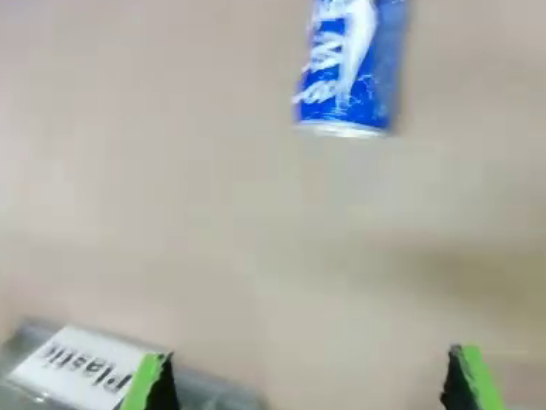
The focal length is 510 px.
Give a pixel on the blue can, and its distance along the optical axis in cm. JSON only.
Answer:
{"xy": [344, 17], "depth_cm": 25.1}

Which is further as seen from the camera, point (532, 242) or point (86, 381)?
point (86, 381)

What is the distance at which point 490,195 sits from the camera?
0.873 ft

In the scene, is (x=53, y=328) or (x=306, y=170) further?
(x=53, y=328)

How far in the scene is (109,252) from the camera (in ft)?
1.297

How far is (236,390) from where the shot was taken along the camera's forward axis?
34.9 cm

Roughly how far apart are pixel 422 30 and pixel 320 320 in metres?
0.189

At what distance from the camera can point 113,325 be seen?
40.0 cm

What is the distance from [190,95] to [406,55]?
0.152 meters

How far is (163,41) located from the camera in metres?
0.359

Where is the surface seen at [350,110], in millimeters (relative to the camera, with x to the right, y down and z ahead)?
(39, -48, 253)

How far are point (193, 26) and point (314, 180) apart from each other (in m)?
0.144

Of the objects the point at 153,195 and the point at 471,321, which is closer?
the point at 471,321

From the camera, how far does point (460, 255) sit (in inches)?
10.88

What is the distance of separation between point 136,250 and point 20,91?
205 mm

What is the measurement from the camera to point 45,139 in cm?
42.2

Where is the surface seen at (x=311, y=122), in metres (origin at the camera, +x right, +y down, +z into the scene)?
(0.020, -0.043, 0.261)

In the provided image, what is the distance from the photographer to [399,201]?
29.0 cm
